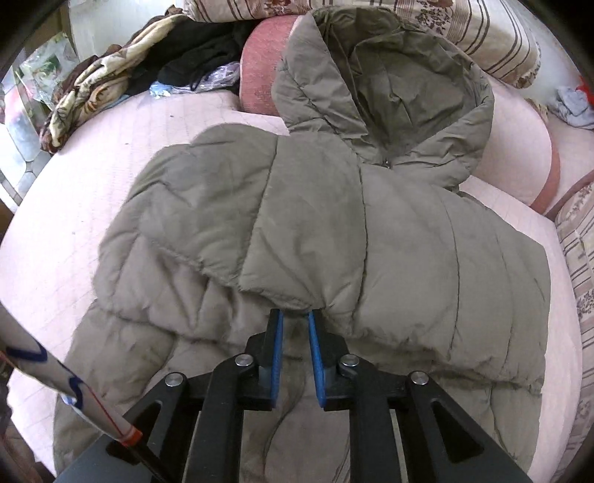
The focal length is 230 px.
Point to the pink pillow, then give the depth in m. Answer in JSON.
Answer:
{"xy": [256, 70], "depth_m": 0.330}

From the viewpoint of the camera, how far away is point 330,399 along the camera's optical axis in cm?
6.3

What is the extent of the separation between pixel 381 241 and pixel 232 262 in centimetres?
8.6

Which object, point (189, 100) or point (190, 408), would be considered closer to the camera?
point (190, 408)

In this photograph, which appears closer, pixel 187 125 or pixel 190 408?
pixel 190 408

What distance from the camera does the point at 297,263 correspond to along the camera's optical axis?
114 millimetres

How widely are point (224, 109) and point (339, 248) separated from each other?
395 millimetres

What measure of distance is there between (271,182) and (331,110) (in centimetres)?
15.5

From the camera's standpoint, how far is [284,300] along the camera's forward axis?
4.42 inches

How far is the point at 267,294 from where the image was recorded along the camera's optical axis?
0.110m

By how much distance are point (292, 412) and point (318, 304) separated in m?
0.079

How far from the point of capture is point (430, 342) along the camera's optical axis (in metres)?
0.105

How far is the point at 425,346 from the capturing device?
106 mm

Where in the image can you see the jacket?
(316,230)

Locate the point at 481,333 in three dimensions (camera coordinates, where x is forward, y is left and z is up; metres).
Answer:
(0.100, -0.116, -0.048)

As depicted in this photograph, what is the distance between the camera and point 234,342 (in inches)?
4.64

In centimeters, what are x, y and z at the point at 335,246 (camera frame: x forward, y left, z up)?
(12.2, -2.3, 0.5)

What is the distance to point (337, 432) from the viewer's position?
0.117 metres
